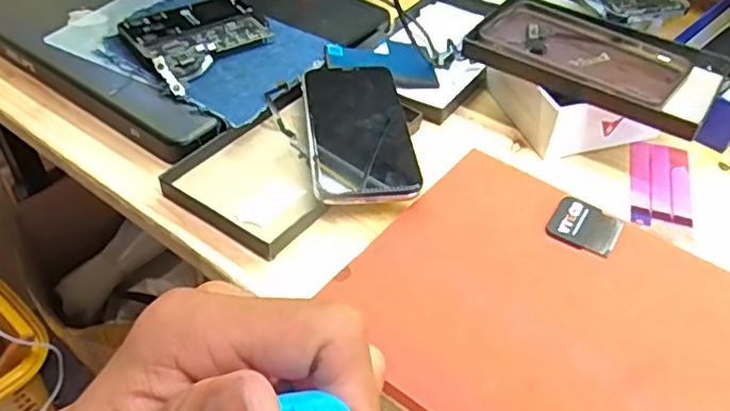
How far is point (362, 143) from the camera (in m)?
0.45
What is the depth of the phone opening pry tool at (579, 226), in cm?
41.6
